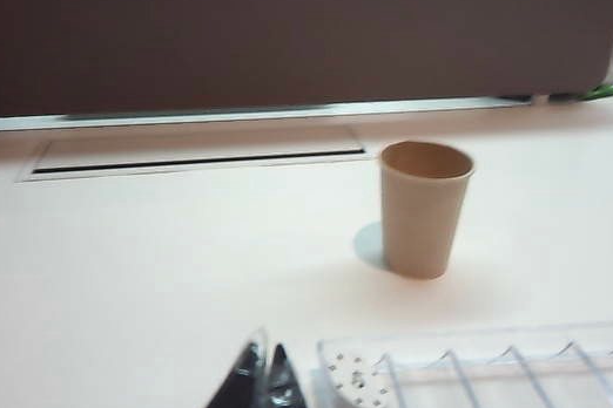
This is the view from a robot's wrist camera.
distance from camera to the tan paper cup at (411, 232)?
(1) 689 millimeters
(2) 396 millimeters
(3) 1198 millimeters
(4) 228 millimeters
2
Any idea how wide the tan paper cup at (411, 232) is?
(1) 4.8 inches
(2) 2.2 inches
2
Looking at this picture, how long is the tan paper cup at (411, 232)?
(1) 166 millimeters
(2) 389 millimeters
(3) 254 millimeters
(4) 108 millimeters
4
